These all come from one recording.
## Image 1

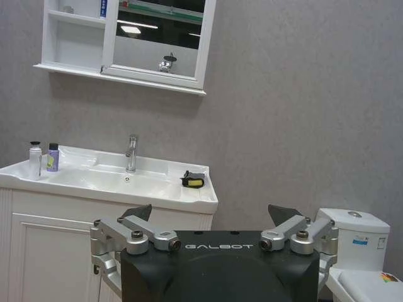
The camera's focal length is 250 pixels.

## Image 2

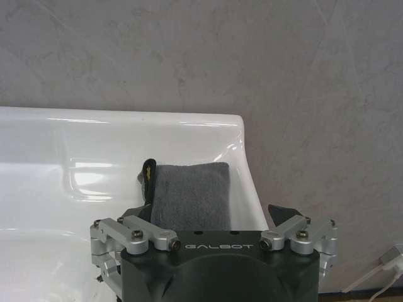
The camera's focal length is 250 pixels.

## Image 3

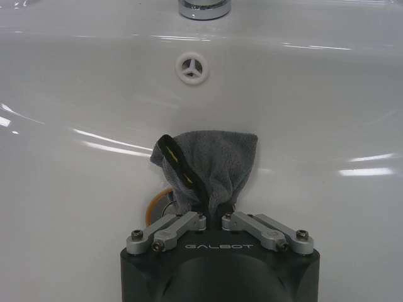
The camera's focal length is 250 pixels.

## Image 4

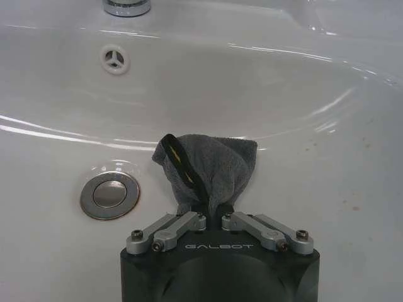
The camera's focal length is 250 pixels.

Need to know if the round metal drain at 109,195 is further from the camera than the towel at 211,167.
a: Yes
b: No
a
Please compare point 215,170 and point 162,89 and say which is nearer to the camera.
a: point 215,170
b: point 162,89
a
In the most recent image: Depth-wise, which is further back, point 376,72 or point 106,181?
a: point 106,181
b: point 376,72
a
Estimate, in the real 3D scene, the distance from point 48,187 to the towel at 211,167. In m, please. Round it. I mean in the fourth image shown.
0.2 meters.
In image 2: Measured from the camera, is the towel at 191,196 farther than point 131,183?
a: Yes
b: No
b
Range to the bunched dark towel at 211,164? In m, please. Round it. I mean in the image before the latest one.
0.2 meters.
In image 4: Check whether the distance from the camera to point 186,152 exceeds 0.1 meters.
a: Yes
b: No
a
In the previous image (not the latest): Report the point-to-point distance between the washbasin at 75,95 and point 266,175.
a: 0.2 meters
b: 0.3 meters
a
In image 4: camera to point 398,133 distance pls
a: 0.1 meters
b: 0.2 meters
b
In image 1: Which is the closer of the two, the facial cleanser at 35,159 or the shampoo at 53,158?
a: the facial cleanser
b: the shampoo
a
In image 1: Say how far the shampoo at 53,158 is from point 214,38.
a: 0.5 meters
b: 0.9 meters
b
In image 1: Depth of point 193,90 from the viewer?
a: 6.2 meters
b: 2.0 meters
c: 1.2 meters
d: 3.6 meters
c
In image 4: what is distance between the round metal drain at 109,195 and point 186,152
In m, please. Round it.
0.1 meters.
